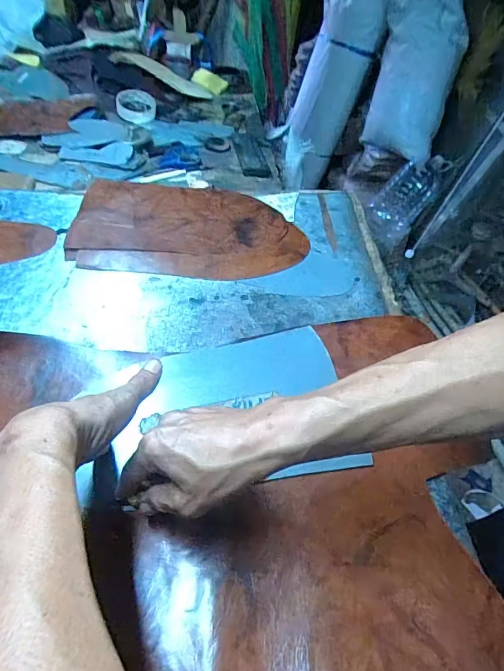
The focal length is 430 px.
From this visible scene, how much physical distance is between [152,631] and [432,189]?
1.927 m

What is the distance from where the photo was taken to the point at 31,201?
65.3 centimetres

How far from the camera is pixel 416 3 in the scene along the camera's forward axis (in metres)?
1.716

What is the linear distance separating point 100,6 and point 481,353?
4.443 feet

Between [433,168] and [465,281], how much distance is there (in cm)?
49.8

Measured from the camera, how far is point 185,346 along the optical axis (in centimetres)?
50.0

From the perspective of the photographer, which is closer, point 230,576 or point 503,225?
point 230,576

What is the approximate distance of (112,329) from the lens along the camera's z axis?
50.8 cm

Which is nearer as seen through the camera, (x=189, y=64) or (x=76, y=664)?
(x=76, y=664)

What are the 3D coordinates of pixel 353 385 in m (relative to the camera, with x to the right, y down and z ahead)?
(0.068, 0.033, 0.286)

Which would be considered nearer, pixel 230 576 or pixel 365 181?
pixel 230 576

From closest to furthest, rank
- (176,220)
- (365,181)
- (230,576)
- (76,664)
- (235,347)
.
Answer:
(76,664), (230,576), (235,347), (176,220), (365,181)

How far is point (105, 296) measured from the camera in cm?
54.4

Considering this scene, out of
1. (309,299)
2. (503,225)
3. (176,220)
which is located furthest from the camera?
(503,225)

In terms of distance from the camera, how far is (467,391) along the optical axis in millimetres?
262

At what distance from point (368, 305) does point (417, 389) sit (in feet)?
0.999

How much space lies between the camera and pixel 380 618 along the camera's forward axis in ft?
1.091

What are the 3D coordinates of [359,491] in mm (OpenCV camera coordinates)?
(102, 147, 402)

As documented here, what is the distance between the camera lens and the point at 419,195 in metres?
1.836

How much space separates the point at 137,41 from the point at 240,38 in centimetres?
26.0

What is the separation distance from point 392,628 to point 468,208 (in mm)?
1823

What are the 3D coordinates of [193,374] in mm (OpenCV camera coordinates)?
(-64, 43, 473)

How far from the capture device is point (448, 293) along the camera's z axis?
1835mm
